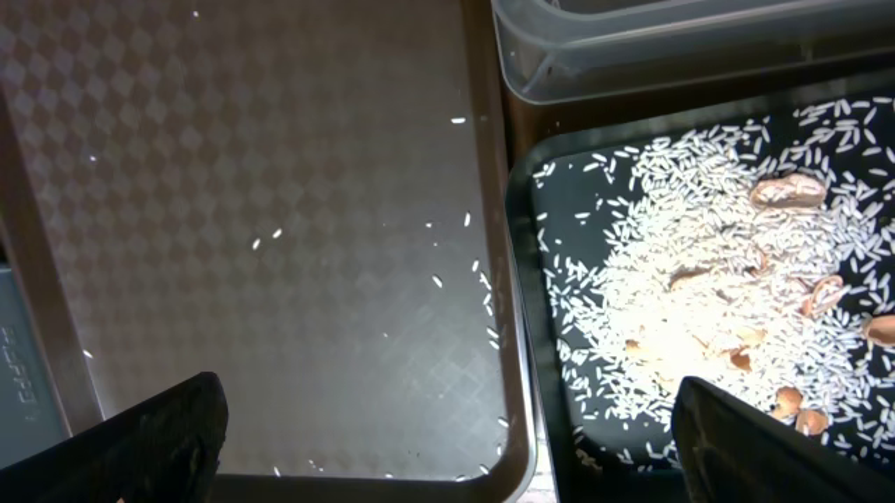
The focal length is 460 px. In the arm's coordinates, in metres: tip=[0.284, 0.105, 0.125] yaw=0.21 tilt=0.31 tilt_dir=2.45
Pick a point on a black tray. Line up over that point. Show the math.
Black tray: at (574, 146)
Spot straight below the gripper: (497, 270)
Error right in the picture ≈ 0.032 m
Error up in the picture ≈ 0.061 m
Picture right, in the arm's axes = (cos(yaw), sin(yaw)) = (cos(0.21), sin(0.21)) = (0.978, 0.208)
Picture up, in the arm's axes = (-sin(yaw), cos(yaw)) = (-0.208, 0.978)
Move = error right · picture right + error up · picture up = 0.032 · (0.978, 0.208) + 0.061 · (-0.208, 0.978) = (0.019, 0.066) m
New position = tip + move = (0.284, 0.105) + (0.019, 0.066) = (0.303, 0.171) m
Length of the move = √(0.019² + 0.066²) = 0.069 m
Already lined up (within 0.02 m)? 0.069 ≥ 0.02, so no
